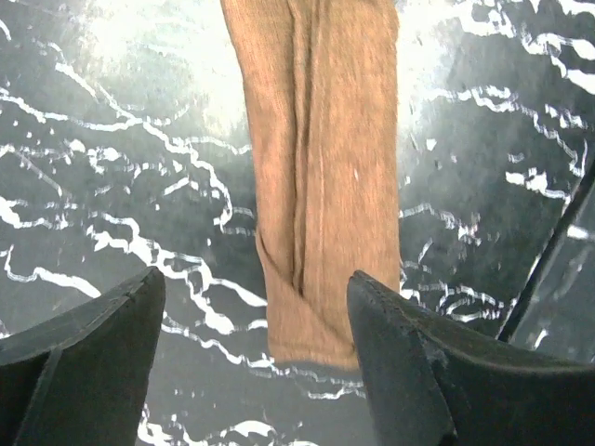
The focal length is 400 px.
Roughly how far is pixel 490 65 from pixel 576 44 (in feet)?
0.163

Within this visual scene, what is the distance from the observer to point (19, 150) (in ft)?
0.777

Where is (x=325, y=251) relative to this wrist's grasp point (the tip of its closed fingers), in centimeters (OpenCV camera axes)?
(3.2, -0.3, 8.9)

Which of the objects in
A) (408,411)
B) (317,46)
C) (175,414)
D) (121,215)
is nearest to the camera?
(408,411)

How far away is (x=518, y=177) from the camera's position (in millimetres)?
262

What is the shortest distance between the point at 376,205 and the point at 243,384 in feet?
0.519

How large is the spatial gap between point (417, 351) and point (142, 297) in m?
0.079

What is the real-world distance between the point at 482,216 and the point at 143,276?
0.220 meters

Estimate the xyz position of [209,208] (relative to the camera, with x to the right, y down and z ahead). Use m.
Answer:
(-0.056, -0.009, 0.253)

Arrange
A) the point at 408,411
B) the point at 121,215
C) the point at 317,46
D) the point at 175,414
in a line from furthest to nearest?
the point at 175,414
the point at 121,215
the point at 317,46
the point at 408,411

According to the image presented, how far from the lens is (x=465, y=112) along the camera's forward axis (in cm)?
25.1

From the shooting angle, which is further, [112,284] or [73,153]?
[112,284]

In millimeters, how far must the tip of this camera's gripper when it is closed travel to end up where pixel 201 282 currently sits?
127

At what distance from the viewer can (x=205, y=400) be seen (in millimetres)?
285

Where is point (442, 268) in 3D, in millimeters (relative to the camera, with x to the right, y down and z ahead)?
(94, 30, 273)

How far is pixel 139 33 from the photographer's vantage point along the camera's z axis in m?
0.227

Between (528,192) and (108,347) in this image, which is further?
(528,192)

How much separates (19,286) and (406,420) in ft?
0.888

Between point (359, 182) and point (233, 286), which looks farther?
point (233, 286)

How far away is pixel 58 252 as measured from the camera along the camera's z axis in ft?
0.829

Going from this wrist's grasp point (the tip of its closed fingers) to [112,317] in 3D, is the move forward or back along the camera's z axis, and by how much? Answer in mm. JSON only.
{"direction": "back", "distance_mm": 54}

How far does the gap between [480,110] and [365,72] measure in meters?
0.077

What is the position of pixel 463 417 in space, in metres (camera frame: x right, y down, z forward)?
(0.027, 0.031, 0.067)

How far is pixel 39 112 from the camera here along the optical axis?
0.233 m

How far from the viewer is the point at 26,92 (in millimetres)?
229

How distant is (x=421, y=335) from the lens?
0.086 meters

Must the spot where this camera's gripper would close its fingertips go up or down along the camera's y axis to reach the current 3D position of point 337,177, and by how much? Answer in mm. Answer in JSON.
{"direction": "up", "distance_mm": 45}
